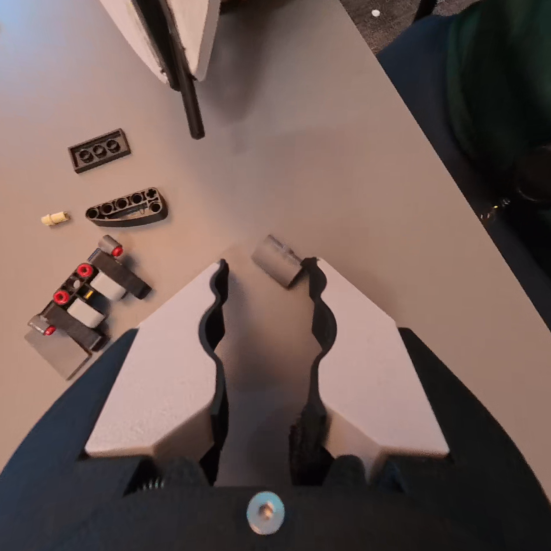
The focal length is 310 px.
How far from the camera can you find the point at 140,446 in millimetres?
59

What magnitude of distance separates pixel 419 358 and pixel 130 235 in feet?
0.488

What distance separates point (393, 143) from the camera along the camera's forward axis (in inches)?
6.90

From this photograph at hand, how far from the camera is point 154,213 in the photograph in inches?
6.30

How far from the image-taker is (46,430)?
2.44 inches

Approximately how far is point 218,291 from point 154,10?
0.296ft

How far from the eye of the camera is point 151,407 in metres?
0.067

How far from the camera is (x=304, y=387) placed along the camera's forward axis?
0.470ft

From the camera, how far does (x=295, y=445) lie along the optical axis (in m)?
0.136

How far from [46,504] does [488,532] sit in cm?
7.4

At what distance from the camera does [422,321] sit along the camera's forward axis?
0.491 ft

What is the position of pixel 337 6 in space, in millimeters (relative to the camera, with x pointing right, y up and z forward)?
(37, 160, 201)

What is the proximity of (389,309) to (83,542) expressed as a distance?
139mm

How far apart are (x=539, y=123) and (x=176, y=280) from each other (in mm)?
199

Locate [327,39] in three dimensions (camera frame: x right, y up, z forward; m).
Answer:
(0.030, 0.137, 0.195)

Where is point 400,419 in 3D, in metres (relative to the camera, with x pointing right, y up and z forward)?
(0.027, -0.031, 0.066)

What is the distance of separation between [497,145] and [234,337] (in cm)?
18.4

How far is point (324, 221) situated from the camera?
0.165m
